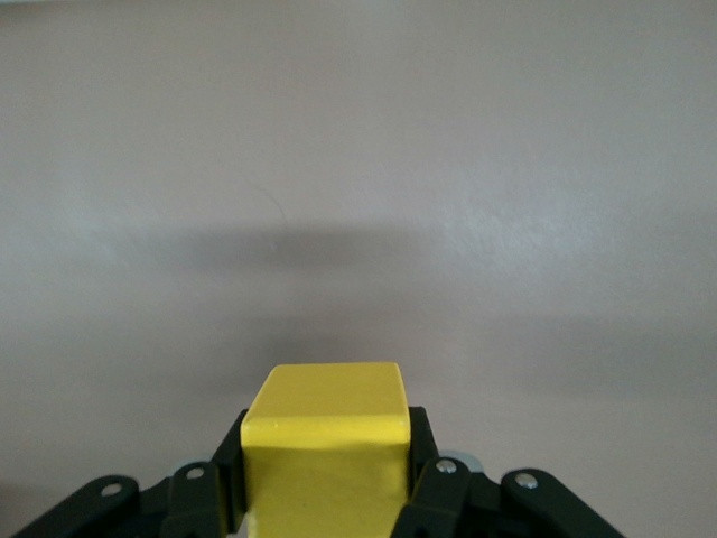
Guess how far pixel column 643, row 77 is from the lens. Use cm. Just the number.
27.8
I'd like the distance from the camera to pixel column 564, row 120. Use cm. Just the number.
28.5
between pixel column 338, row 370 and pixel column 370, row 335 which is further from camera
pixel column 370, row 335
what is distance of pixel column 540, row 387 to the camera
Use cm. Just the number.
29.9
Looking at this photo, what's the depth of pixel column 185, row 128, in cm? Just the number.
31.0
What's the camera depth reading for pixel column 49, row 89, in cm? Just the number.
31.7
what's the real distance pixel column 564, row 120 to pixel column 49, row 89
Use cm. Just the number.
36.8
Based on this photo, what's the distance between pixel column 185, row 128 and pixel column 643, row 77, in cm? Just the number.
31.2
